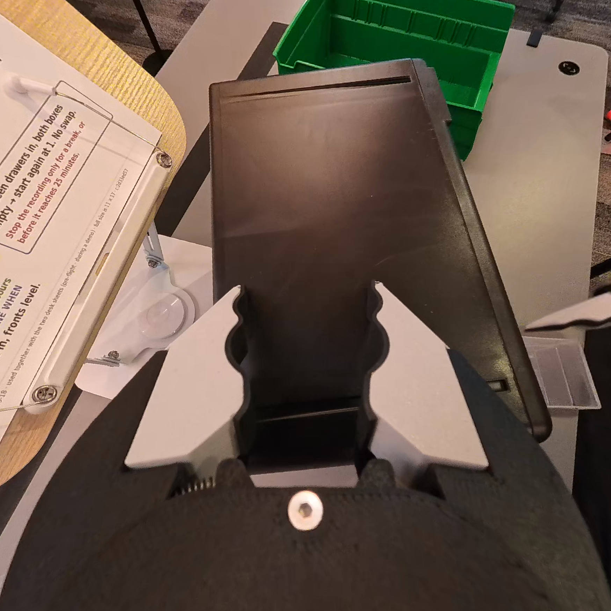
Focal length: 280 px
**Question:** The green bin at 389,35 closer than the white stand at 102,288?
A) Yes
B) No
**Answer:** B

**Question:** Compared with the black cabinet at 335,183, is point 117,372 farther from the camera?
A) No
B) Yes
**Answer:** B

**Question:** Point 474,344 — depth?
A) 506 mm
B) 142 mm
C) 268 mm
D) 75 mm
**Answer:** B

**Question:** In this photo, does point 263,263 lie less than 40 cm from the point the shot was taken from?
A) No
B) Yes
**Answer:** B

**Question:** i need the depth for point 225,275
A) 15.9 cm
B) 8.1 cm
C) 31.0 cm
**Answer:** A

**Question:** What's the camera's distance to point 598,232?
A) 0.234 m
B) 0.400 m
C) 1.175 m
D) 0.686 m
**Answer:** C

